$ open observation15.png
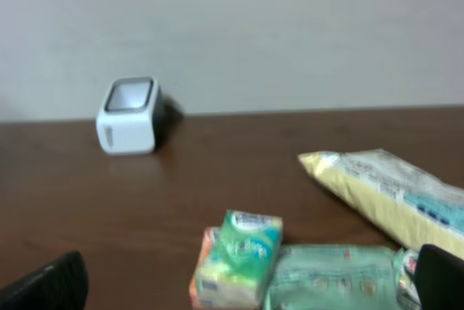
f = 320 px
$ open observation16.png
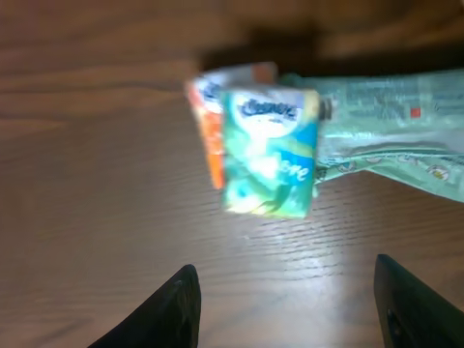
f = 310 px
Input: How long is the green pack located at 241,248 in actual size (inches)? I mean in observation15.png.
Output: approximately 3 inches
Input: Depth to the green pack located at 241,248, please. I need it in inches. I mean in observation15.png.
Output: approximately 10 inches
